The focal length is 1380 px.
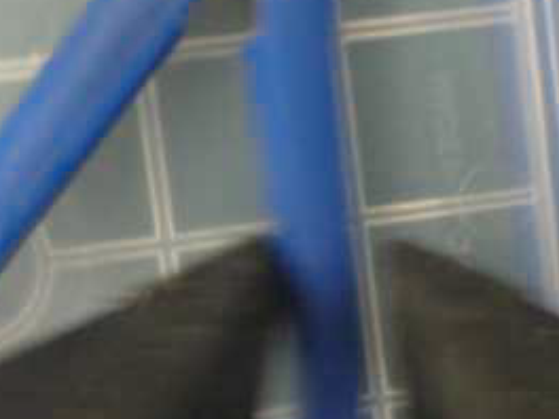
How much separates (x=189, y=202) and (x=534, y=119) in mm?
47

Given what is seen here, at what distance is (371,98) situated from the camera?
0.593ft

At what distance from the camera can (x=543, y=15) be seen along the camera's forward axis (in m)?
0.180

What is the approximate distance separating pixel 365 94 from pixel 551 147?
0.084 ft

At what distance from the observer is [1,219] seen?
154 millimetres

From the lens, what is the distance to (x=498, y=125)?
0.594 ft

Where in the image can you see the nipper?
[282, 153]

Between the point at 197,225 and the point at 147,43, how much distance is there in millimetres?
32

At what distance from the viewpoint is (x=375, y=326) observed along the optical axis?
18.9 cm

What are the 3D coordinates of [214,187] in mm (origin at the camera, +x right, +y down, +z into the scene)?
(-8, -3, 181)

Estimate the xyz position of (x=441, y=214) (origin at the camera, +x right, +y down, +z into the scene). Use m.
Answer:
(0.021, 0.001, 0.182)

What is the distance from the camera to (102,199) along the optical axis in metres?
0.181

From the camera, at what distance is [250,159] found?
181mm

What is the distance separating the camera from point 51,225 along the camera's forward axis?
18.2 cm
